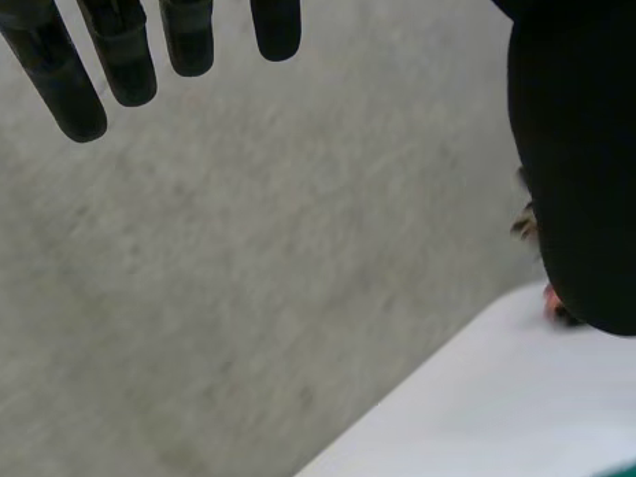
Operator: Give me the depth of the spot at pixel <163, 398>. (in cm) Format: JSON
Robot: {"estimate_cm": 63.3}
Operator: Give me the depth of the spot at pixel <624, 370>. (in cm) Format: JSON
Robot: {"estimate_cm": 49.4}
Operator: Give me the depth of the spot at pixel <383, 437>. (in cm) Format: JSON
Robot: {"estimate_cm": 64.5}
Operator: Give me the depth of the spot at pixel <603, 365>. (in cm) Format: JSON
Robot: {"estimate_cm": 52.2}
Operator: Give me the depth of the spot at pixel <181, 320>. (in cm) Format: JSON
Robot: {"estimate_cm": 67.2}
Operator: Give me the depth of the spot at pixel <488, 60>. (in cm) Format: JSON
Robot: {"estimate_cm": 115.6}
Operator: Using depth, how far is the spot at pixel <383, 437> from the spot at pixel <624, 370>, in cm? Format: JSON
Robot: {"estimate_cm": 27.8}
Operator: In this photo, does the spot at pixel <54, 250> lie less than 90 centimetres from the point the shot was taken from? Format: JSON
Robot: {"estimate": true}
